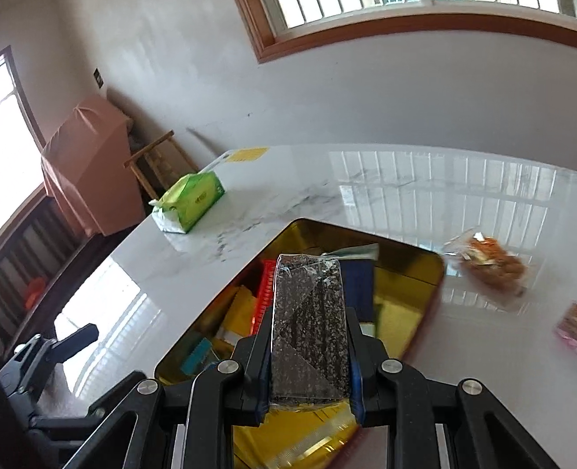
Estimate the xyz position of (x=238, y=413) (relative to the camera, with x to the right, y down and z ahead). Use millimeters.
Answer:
(-14, 48, 61)

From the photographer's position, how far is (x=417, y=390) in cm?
5.9

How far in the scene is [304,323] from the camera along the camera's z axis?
3.68 inches

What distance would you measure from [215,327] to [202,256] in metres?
0.181

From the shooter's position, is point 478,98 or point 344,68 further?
point 344,68

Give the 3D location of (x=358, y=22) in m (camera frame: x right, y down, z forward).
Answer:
(0.236, -0.790, 0.749)

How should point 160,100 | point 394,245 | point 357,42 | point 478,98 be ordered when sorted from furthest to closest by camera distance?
point 160,100 → point 357,42 → point 478,98 → point 394,245

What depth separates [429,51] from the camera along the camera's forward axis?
0.693m

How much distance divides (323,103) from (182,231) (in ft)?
2.901

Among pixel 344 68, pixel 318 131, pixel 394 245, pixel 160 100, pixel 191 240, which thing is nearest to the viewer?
pixel 394 245

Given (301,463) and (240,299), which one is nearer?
(301,463)

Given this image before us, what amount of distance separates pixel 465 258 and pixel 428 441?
0.243 meters

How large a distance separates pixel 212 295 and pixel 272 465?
0.767 ft

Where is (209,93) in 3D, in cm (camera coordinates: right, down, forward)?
(-45.9, -80.6, 135.3)

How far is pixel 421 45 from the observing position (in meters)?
0.694

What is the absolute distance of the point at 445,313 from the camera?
0.703ft

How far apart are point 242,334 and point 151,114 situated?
2.085 m

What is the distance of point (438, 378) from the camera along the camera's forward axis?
0.173 m

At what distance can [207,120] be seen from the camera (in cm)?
151.5

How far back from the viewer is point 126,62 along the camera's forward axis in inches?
58.74

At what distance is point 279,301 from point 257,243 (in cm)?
29.9

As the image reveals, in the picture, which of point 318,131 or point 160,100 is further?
point 160,100

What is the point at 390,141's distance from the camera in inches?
40.67
